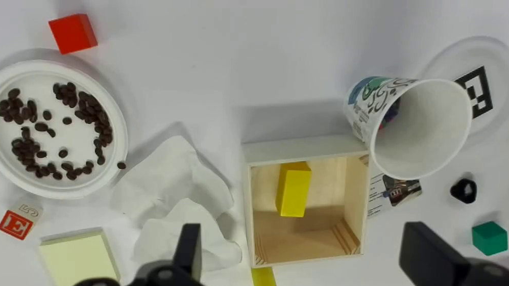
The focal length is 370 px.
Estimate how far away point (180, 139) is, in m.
0.424
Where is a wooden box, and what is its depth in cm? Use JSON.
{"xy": [307, 255], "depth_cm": 45.2}
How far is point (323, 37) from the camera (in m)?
0.392
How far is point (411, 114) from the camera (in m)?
0.409
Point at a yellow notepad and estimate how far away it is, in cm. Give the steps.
Pixel: (80, 257)
Edge pixels: (45, 267), (111, 251)
Size in pixels = √((111 - 45)² + (267 - 251)²) = 68 px
True size ≈ 8.9 cm
Depth = focal length · true size / size in pixels = 370 · 8.9 / 68 = 48.4 cm
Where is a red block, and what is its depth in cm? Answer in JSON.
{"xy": [73, 33], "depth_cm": 35.0}
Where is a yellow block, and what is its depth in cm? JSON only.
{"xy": [293, 191], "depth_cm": 42.7}
